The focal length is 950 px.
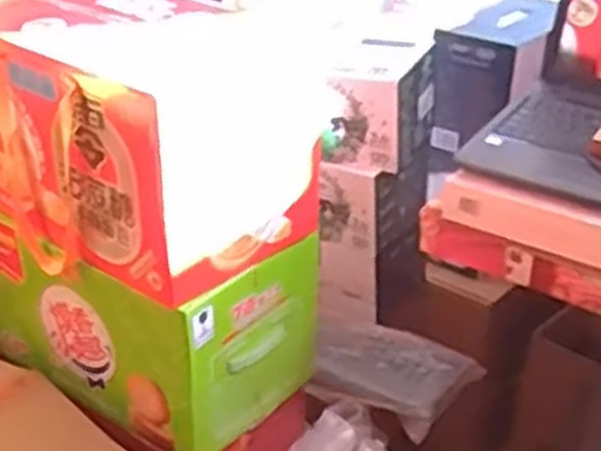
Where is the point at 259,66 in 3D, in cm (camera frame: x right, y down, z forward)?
(-5.1, -18.4, 112.8)

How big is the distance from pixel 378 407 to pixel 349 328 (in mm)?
160

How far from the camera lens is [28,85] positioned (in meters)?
1.074

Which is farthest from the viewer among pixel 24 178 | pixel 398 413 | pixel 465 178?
pixel 398 413

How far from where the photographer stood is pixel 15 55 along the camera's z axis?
3.489 feet

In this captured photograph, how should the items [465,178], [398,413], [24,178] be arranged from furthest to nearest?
[398,413] > [465,178] > [24,178]

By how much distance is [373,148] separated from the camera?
4.868ft

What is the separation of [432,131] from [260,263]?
2.140 feet

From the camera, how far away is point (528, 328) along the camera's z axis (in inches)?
72.36

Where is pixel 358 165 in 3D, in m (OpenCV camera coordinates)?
(0.087, -0.092, 1.513)

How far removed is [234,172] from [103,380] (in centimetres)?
35.8

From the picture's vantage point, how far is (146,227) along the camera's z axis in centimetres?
102.3

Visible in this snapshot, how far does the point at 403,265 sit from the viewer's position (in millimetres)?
1723

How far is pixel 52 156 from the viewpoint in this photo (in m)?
1.085

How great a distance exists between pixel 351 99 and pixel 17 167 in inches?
20.97

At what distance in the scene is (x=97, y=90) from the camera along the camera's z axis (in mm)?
1018

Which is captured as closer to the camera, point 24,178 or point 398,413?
point 24,178

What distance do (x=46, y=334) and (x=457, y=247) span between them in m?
0.579

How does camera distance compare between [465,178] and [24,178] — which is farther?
[465,178]

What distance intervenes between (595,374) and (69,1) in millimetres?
1096

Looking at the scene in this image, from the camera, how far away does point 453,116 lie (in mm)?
1652

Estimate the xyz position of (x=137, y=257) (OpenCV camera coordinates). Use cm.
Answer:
(-18.4, 3.6, 106.0)
